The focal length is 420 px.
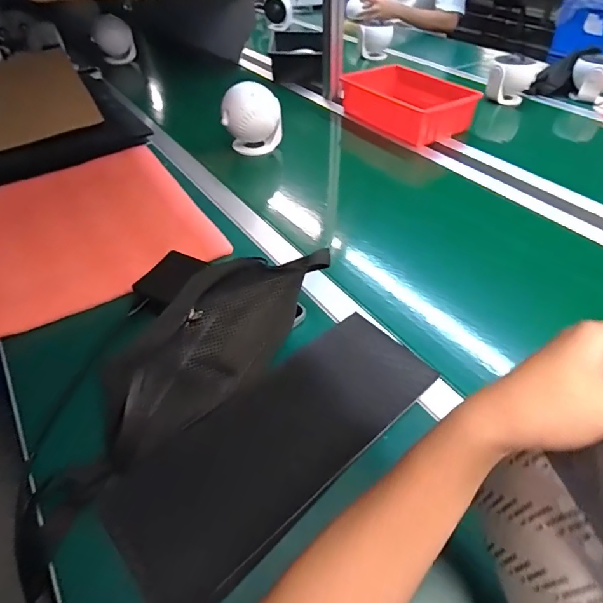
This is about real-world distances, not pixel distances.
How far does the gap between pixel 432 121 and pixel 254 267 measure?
59.9cm

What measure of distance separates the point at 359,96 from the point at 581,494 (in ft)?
3.27

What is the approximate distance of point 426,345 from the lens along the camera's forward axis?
0.52 metres

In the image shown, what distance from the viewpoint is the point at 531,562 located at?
24.9 centimetres

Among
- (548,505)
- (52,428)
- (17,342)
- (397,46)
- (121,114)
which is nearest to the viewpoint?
(548,505)

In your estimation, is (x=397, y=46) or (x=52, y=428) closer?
(x=52, y=428)

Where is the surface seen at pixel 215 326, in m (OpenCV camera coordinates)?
(-0.088, 0.024, 0.453)

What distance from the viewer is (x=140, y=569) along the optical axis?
362 millimetres

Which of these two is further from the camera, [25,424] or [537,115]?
[537,115]

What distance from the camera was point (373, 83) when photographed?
105.2cm

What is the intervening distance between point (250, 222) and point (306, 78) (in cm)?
73.2

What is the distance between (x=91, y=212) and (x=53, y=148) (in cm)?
22.7

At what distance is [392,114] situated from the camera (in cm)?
92.5

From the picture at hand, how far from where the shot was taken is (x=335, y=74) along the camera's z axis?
3.415 feet

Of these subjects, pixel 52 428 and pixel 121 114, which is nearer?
pixel 52 428

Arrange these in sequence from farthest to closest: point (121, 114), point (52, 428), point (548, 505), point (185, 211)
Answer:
point (121, 114) > point (185, 211) > point (52, 428) > point (548, 505)

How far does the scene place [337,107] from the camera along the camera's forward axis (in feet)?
3.60

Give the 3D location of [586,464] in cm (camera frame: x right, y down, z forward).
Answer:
(15.1, 8.5, 21.6)

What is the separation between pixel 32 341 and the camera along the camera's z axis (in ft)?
1.78

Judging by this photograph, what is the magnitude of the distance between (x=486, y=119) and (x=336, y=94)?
0.43 meters

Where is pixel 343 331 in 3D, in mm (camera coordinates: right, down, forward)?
(53, 34, 510)

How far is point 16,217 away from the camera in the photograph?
2.297 ft

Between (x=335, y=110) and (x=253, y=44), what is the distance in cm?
128.9
